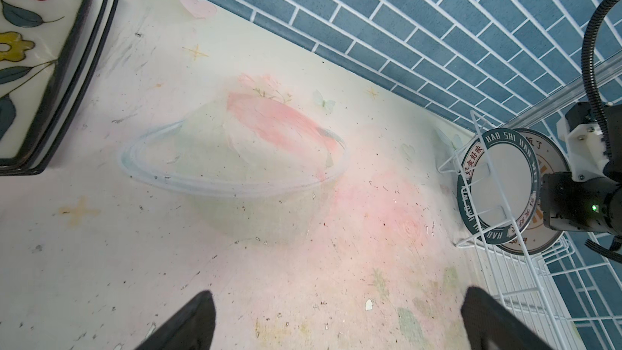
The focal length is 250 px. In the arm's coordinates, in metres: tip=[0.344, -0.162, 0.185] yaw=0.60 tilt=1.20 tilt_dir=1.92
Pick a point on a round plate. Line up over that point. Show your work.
Round plate: at (508, 146)
Spot straight below the gripper: (218, 338)
Gap right in the picture ≈ 0.354 m
Gap up in the picture ≈ 0.243 m
Picture right, in the arm's axes = (cos(yaw), sin(yaw)) = (cos(0.60), sin(0.60)) = (0.825, 0.565)
Picture up, in the arm's axes = (-sin(yaw), cos(yaw)) = (-0.565, 0.825)
Move = gap right * picture right + gap up * picture up = 0.354 * (0.825, 0.565) + 0.243 * (-0.565, 0.825) = (0.155, 0.400) m
New position = tip + move = (0.344, -0.162) + (0.155, 0.400) = (0.499, 0.238) m
Length of the move = sqrt(0.155^2 + 0.400^2) = 0.429 m
Lined up already (within 0.02 m)? 0.429 >= 0.02, so no
